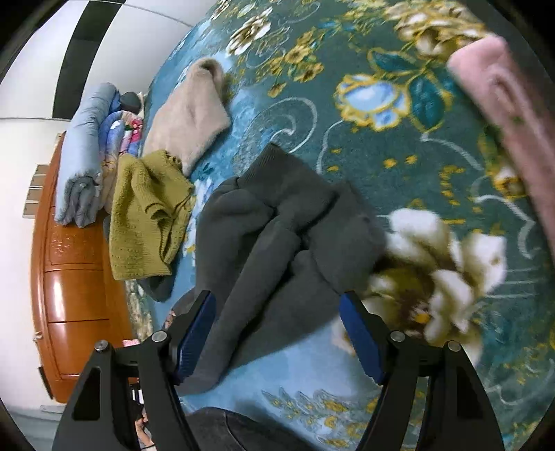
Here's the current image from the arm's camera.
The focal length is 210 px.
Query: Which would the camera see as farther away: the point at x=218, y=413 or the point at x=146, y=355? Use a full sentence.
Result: When the point at x=218, y=413 and the point at x=146, y=355 are compared by camera distance, the farther is the point at x=218, y=413.
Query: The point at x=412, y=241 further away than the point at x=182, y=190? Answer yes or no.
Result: No.
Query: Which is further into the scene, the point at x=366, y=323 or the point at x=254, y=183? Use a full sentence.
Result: Of the pair the point at x=366, y=323 and the point at x=254, y=183, the one farther out is the point at x=254, y=183.
